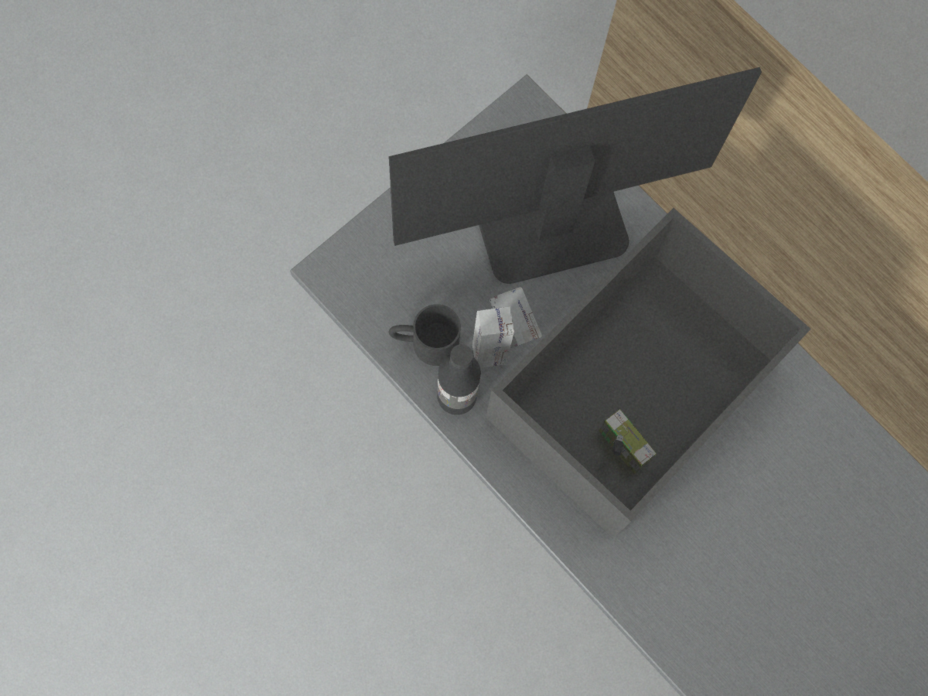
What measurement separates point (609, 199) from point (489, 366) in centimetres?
33.1

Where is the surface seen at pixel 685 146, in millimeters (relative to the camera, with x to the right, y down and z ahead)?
(321, -292, 1904)

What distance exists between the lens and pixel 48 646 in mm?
2458

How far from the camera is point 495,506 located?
2557 mm

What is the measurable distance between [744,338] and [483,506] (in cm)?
73.9

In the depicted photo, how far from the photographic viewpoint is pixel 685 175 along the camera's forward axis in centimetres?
246.7

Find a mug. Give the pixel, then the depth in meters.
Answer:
(431, 333), 2.004 meters

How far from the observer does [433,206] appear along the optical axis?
1859 millimetres

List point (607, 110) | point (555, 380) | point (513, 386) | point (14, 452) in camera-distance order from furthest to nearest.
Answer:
1. point (14, 452)
2. point (555, 380)
3. point (513, 386)
4. point (607, 110)

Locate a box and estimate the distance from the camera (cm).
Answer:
(493,336), 183.7 cm

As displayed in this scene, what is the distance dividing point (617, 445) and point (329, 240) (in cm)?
55.2

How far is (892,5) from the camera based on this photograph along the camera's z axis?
113.53 inches

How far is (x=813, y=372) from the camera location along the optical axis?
2011 mm

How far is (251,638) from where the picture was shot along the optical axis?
2474 mm

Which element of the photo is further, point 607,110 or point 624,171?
point 624,171

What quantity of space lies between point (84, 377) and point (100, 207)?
36.1cm

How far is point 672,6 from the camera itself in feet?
6.85

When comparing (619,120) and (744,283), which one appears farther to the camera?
(744,283)

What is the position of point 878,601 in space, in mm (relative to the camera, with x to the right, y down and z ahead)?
(606, 370, 1920)
